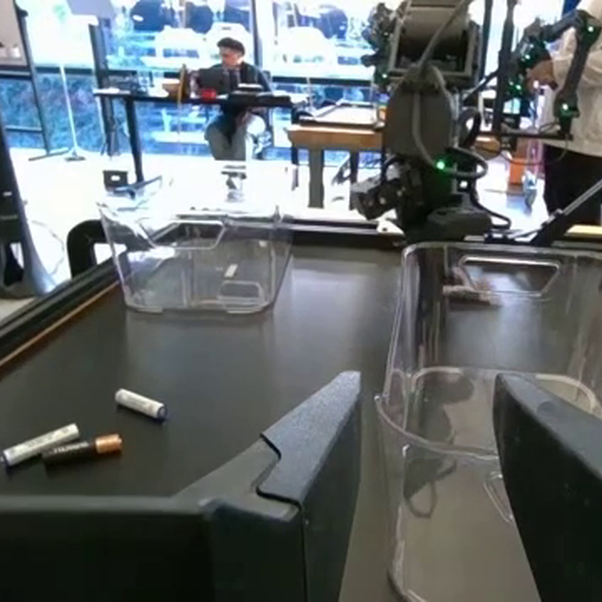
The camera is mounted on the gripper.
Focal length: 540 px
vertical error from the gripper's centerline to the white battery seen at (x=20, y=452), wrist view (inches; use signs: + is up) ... -5.5
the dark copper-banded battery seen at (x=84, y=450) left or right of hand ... left
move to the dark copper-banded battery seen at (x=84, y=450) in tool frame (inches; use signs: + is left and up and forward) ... +7.7, -5.6, +7.2
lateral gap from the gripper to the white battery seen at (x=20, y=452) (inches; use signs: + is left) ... +9.1
